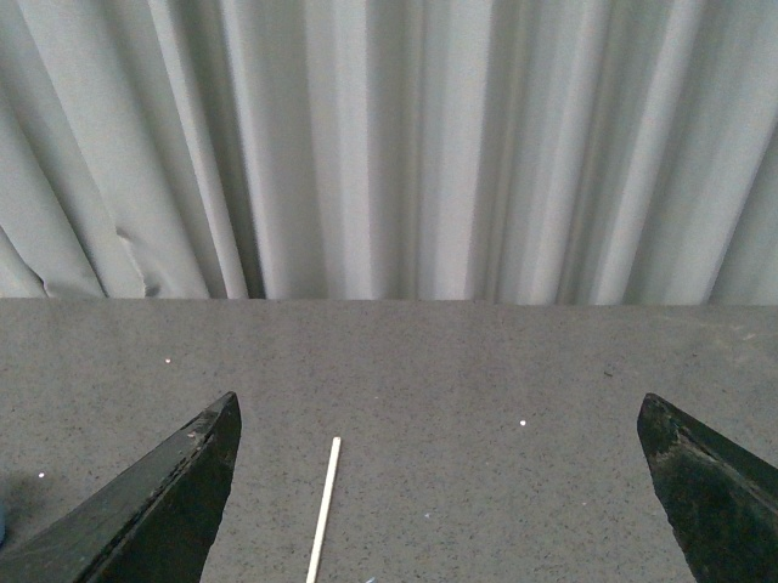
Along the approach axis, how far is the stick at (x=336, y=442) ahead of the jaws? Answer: 255 mm.
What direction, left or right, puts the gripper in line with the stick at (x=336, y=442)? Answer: Left.
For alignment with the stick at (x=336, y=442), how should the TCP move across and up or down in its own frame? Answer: 60 mm left and 282 mm down.
